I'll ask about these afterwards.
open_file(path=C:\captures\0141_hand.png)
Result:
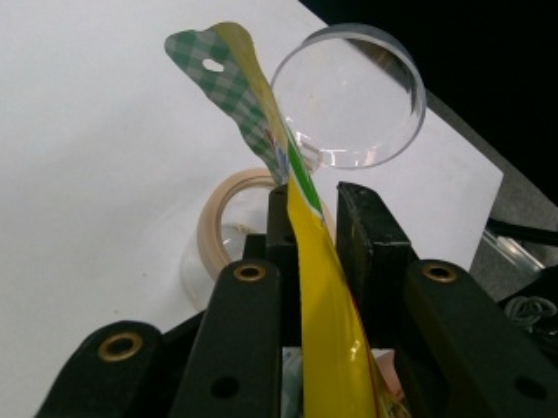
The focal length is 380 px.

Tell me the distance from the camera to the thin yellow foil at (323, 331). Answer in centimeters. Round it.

8

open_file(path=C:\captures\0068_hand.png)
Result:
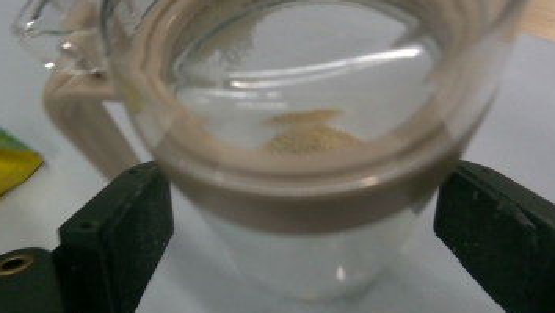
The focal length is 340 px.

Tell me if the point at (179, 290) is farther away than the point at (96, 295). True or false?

true

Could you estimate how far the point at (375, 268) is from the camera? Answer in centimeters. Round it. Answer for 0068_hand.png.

13

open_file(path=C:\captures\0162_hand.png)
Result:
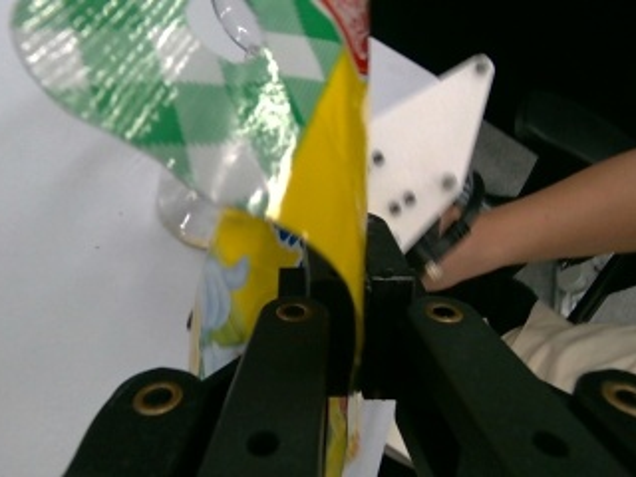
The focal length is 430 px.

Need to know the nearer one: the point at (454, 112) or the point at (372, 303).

point at (372, 303)

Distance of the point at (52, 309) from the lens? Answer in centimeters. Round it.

25

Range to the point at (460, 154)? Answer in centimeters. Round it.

18

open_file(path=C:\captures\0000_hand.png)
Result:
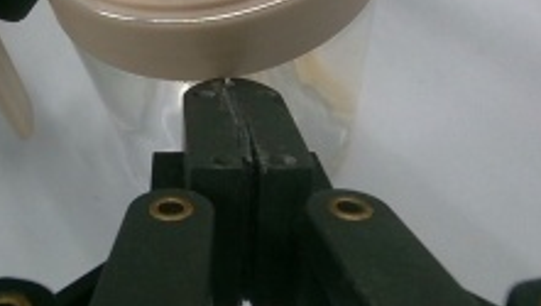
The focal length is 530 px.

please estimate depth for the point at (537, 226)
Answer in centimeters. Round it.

17

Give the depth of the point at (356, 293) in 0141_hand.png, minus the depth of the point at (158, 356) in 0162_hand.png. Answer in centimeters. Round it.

-17

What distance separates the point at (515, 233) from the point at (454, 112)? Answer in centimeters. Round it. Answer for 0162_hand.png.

16

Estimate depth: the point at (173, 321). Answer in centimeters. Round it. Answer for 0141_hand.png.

26

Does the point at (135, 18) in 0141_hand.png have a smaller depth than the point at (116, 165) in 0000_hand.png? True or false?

false

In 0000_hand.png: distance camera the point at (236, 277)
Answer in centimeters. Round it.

8

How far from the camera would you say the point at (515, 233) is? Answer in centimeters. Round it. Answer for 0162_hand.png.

31

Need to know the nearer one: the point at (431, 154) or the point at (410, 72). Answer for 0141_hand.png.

point at (410, 72)

